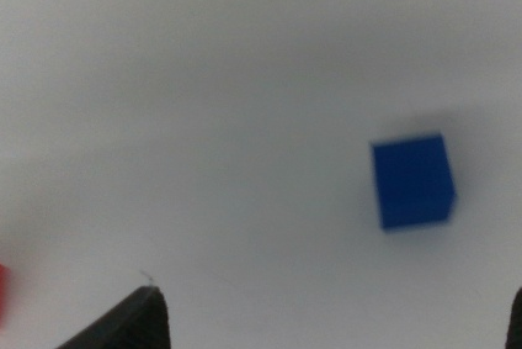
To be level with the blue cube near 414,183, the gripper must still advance 0.234 m.
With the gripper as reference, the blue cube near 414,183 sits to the right.
